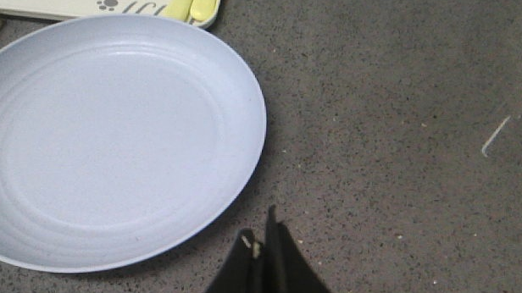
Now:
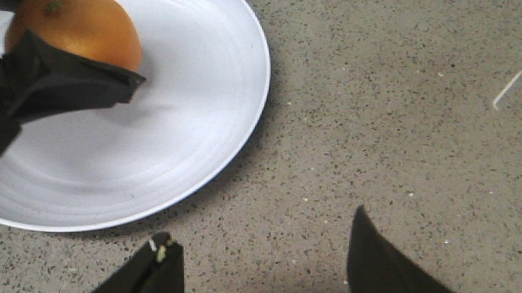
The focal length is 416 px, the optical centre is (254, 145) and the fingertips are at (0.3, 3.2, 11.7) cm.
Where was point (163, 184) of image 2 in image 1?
[166, 227]
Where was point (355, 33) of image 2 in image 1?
[344, 87]
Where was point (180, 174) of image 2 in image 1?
[181, 218]
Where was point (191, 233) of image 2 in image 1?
[192, 274]
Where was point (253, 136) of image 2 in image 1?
[251, 182]
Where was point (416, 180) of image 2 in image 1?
[404, 223]
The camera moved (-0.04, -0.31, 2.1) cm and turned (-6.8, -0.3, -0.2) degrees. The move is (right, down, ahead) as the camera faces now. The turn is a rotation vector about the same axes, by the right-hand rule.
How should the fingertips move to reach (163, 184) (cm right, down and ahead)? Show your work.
Same point in image 1: (166, 227)
Lens distortion: small
With the camera's turn undone = (166, 227) rotated by (6.8, 0.3, 0.2) degrees = (169, 176)
Parallax in y = 176 − 184 = -8 px, too small to triangulate
Depth by eye ≈ 25.6 cm
Right of the camera = (x − centre x) × depth / focal length = (163 − 254) × 25.6 / 416 = -5.6 cm
Down from the camera = (y − centre y) × depth / focal length = (184 − 145) × 25.6 / 416 = 2.4 cm
From the fingertips = (right, down, depth) − fingertips = (-5.6, 2.4, 25.6) − (0.3, 3.2, 11.7) = (-5.9, -0.8, 13.9) cm
Would the fingertips close on that exact spot? no
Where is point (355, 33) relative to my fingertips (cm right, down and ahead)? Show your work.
Same point in image 1: (344, 87)
Lens distortion: small
With the camera's turn undone = (344, 87) rotated by (6.8, 0.3, 0.2) degrees = (349, 36)
Parallax in x = 349 − 355 = -6 px, too small to triangulate
Depth by eye ≈ 33.6 cm
Right of the camera = (x − centre x) × depth / focal length = (355 − 254) × 33.6 / 416 = 8.2 cm
Down from the camera = (y − centre y) × depth / focal length = (33 − 145) × 33.6 / 416 = -9.0 cm
From the fingertips = (right, down, depth) − fingertips = (8.2, -9.0, 33.6) − (0.3, 3.2, 11.7) = (7.9, -12.2, 21.9) cm
Would the fingertips close on that exact spot? no
